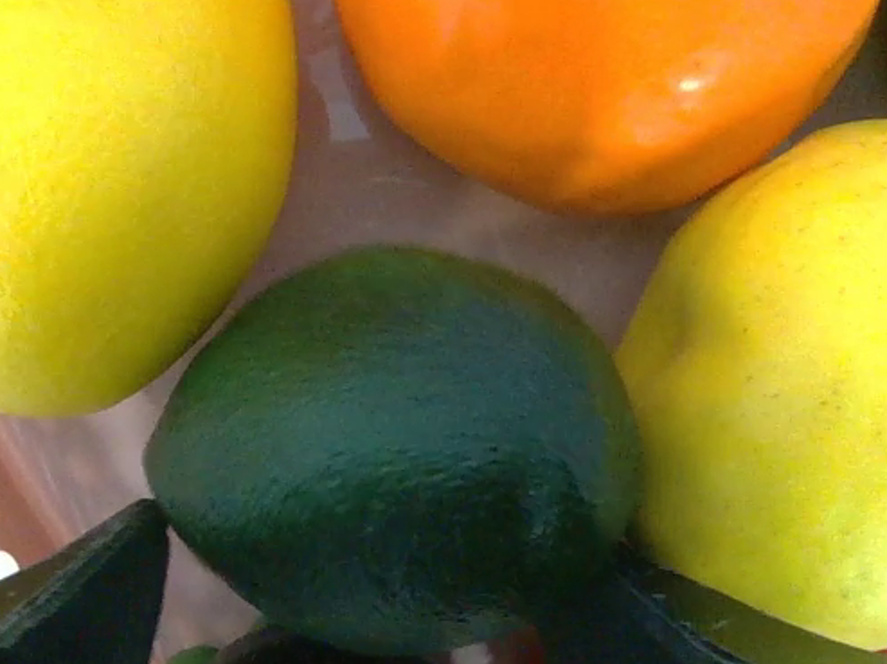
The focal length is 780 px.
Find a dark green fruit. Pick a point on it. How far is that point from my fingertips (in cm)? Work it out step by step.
Where the fingertips would meet: pixel (345, 515), depth: about 14.9 cm
Dark green fruit: pixel (398, 441), depth: about 9.2 cm
Forward = object depth - fingertip depth = 9.2 - 14.9 = -5.7 cm
Right of the fingertips: about 0.6 cm
Down from the fingertips: about -1.5 cm
Total distance = sqrt(forward^2 + right^2 + down^2) = sqrt((-5.7)^2 + 0.6^2 + (-1.5)^2) = 5.9 cm
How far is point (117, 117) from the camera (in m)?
0.100
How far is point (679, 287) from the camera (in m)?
0.109
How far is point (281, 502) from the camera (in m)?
0.097
